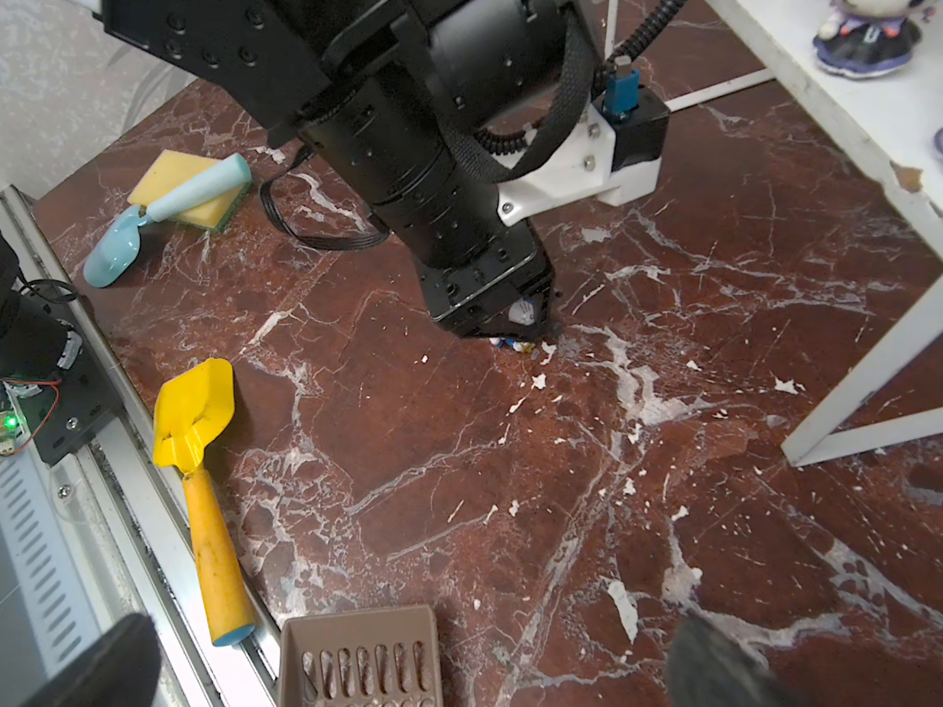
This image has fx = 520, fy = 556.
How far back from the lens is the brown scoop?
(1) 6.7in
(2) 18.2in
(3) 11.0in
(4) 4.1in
3

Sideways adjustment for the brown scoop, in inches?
left 0.8in

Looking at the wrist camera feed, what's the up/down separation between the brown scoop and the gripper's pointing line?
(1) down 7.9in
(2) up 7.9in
1

